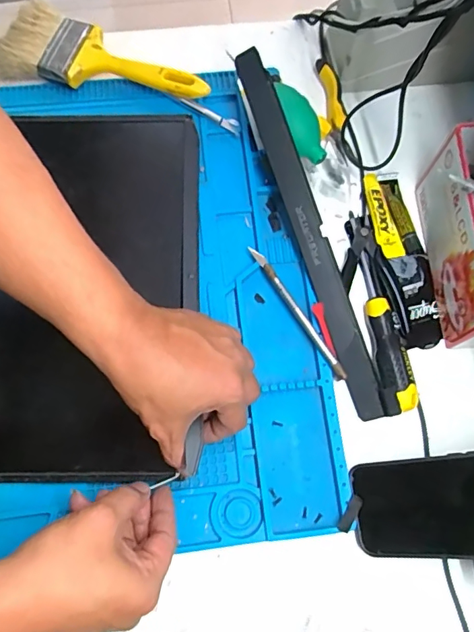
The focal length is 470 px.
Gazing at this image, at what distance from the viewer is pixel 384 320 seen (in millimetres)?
429

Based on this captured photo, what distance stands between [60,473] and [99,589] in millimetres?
136

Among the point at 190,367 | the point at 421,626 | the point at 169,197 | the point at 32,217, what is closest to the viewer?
the point at 32,217

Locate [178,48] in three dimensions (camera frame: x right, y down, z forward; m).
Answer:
(-0.069, -0.313, 0.570)

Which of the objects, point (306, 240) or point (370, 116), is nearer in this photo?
point (306, 240)

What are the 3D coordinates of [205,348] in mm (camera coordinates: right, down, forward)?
(-23, 24, 341)

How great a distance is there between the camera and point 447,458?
1.179ft

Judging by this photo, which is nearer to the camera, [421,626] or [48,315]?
[48,315]

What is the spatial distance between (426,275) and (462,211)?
0.08 m

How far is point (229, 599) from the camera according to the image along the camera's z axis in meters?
0.37

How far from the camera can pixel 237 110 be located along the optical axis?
0.51 m

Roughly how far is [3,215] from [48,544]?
20.4 centimetres

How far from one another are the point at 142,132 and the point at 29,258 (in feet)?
0.83

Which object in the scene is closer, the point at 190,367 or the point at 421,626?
the point at 190,367

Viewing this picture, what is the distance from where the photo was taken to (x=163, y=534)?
0.34 metres

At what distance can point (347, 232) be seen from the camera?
0.48m

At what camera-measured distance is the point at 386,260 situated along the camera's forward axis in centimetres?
46.2

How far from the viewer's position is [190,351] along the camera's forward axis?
0.34m

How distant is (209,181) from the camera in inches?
18.96

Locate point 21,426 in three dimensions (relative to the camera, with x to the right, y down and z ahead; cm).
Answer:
(-18.7, 9.6, 40.0)

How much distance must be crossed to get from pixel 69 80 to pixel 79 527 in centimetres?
43.9

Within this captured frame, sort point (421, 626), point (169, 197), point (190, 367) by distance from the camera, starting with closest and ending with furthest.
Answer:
point (190, 367), point (421, 626), point (169, 197)

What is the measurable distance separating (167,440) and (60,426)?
0.11m
